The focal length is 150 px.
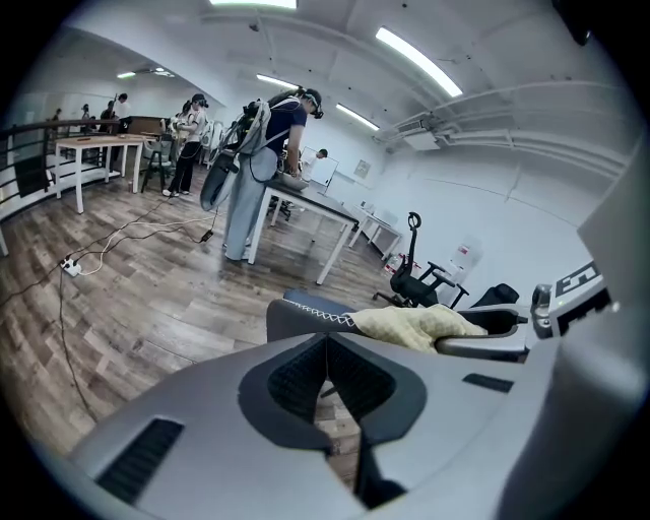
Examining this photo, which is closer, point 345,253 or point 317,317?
point 317,317

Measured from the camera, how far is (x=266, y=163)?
92.9 centimetres

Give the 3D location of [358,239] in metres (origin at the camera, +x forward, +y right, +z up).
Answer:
(3.800, 0.829, 0.518)

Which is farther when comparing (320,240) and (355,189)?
(355,189)

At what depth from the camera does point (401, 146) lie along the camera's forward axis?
3614mm

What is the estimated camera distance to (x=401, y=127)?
255.5 centimetres

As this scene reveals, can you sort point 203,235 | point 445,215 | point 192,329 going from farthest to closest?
point 445,215 > point 203,235 > point 192,329

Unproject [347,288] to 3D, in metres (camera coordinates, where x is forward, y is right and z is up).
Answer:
(1.689, 0.254, -0.330)

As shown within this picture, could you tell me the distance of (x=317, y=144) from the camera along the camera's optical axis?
12.786 feet

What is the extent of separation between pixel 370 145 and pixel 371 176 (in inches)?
38.74

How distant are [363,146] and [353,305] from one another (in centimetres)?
484.5

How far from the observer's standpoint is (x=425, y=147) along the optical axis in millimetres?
2546

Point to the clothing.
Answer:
(416, 326)

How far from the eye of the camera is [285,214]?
2.672 metres

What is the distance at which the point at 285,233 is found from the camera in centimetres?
216.6

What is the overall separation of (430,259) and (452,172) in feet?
5.657

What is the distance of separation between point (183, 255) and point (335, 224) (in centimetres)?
348.0

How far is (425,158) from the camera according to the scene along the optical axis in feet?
9.260
